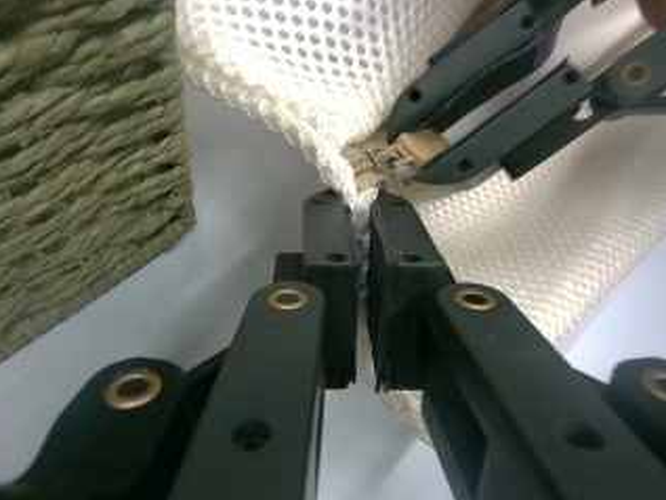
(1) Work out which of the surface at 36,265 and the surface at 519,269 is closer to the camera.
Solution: surface at 36,265
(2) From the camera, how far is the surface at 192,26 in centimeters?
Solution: 10.1
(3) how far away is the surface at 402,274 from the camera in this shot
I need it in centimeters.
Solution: 6.4
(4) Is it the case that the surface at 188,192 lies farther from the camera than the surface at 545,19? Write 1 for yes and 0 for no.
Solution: 1
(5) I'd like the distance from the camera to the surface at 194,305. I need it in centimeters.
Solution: 13.2
